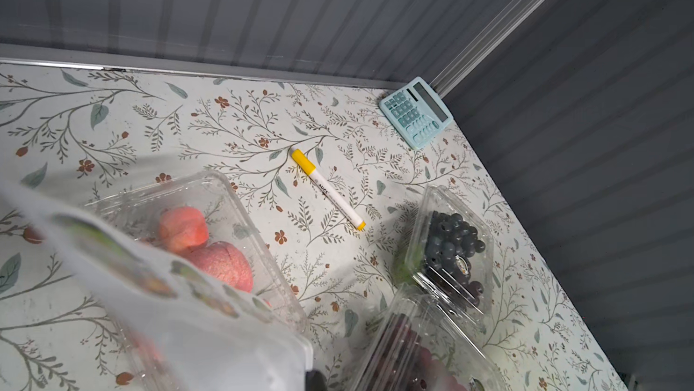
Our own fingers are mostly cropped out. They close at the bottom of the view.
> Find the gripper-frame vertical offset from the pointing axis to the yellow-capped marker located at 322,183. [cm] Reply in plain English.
It's 8.4 centimeters down.
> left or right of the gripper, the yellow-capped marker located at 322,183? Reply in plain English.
Right, that's it.
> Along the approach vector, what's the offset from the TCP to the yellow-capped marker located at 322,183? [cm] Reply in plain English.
I'd say 34.6 centimeters.
